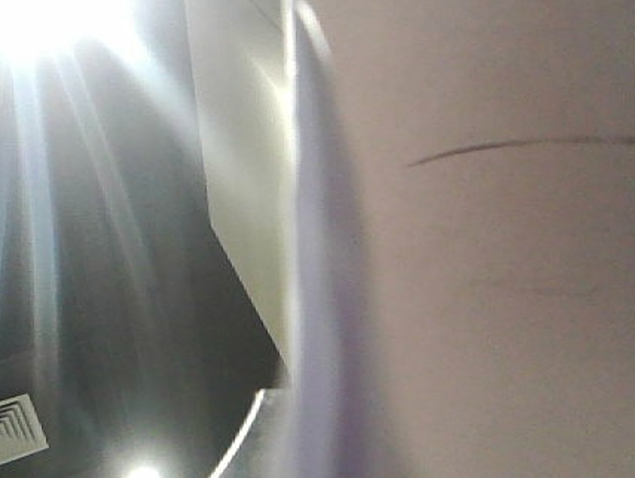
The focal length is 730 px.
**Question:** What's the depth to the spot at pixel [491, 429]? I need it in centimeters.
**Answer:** Estimated at 10.1 centimeters.

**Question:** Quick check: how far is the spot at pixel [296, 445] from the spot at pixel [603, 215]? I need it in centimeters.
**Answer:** Around 4.9 centimeters.

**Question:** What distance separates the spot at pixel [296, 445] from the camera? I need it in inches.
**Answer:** 3.9 inches from the camera.

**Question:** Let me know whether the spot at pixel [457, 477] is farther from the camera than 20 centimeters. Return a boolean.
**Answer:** false

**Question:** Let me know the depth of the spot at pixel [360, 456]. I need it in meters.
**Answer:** It's about 0.092 meters away.

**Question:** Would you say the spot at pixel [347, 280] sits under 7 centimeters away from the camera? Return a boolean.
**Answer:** false

